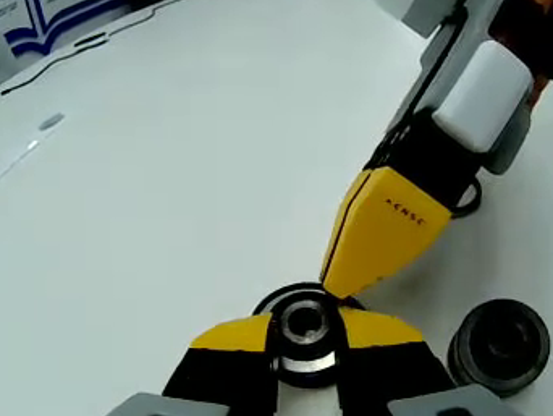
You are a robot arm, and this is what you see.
1. Point <196, 178> nearer to the lens than point <422, 224>?
nope
2. What's the straight distance from the wheel at <304, 332> over to point <422, 224> (cm)?
6.3 cm
3. Can you estimate how far point <384, 20> is from point <47, 190> (cm)?
51.8 cm
4. what depth is the wheel at <304, 332> at
Use cm.
12.8 cm
5. When you look at this photo, can you tell me which of the two, point <303, 199> or point <468, 322>, is positioned farther away from the camera that took it?
point <303, 199>
6. Estimate the camera's range to point <384, 20>. Use cm.
46.7 cm
7. ok so point <225, 201> and point <47, 190>, which one is further away from the camera in this shot
point <47, 190>
